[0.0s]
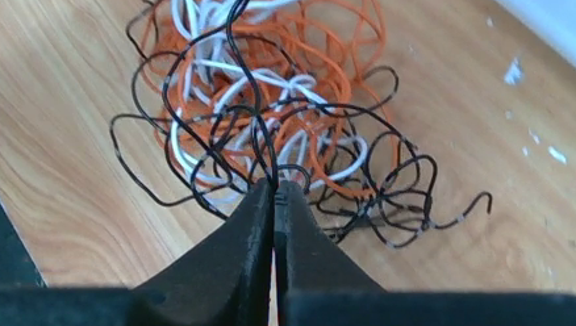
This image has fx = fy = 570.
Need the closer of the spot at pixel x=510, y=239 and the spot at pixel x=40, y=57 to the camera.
the spot at pixel x=510, y=239

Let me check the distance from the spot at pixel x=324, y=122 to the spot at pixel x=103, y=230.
approximately 11.3 cm

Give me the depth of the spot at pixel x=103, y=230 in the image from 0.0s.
approximately 26.4 cm

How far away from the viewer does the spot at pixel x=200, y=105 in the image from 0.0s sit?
approximately 26.9 cm

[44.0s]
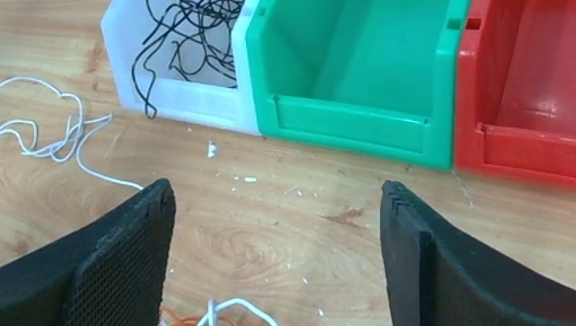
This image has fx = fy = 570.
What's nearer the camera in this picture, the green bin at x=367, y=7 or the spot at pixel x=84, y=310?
the spot at pixel x=84, y=310

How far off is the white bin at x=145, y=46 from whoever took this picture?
approximately 40.5 cm

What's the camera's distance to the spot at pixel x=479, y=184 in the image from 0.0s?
approximately 24.3 cm

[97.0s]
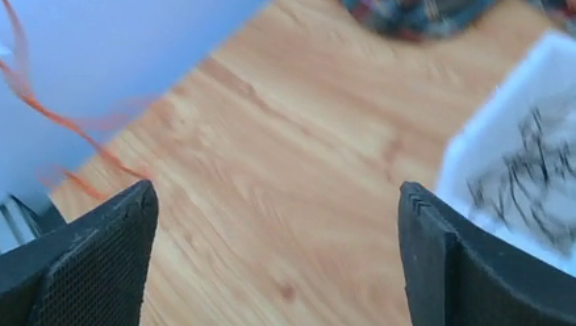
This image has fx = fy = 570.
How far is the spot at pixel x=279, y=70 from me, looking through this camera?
approximately 68.1 cm

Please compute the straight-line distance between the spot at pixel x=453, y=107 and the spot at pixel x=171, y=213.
approximately 31.0 cm

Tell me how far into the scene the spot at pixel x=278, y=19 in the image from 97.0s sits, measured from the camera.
approximately 74.3 cm

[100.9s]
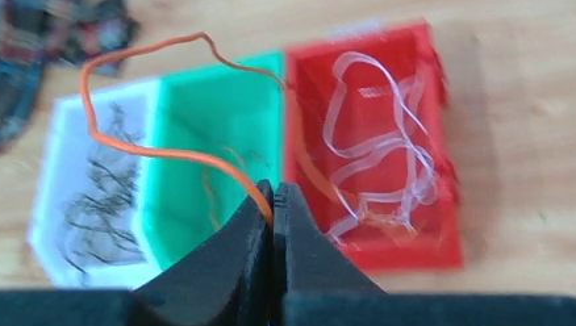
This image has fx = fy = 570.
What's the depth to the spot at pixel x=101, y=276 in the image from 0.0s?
approximately 25.7 cm

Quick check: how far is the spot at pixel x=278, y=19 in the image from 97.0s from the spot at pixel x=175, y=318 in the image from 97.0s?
approximately 40.6 cm

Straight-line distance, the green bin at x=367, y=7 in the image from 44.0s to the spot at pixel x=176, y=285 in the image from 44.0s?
approximately 22.8 cm

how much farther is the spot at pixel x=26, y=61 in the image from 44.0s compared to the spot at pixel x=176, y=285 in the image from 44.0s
approximately 16.0 cm

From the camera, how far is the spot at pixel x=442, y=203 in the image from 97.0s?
approximately 12.6 cm

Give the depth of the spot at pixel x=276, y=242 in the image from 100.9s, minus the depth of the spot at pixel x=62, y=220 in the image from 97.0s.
-58.3 cm

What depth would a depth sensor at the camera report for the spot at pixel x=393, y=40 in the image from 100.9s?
approximately 43.4 cm

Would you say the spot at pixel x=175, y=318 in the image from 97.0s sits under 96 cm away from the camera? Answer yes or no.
yes

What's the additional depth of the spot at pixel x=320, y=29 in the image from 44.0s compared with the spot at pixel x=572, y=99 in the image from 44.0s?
approximately 6.7 cm

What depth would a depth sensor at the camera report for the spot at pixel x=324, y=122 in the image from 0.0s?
approximately 24.7 cm

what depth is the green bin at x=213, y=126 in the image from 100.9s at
approximately 54.8 cm

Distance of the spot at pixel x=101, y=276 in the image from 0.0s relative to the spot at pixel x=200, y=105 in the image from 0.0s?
approximately 8.9 cm

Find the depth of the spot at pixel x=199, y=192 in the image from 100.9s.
approximately 51.9 cm

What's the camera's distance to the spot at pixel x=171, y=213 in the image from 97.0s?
approximately 60.7 cm

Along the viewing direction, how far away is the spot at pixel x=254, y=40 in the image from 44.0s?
approximately 31.8 cm

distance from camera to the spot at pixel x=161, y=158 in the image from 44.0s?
approximately 41.9 cm

